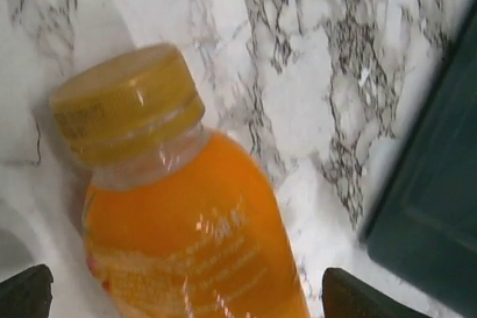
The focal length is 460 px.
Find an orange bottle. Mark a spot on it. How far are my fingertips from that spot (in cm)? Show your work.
Where the fingertips would meet: at (185, 278), depth ~ 14.9 cm
Orange bottle: at (197, 296), depth ~ 12.9 cm
Ahead = object depth - fingertip depth = 12.9 - 14.9 = -2.0 cm
Right of the fingertips ~ 0.4 cm
Down from the fingertips ~ 0.3 cm
Total distance = sqrt(ahead**2 + right**2 + down**2) = sqrt((-2.0)**2 + 0.4**2 + 0.3**2) = 2.1 cm
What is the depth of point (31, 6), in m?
0.124
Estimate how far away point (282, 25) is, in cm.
17.8
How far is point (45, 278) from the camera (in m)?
0.146
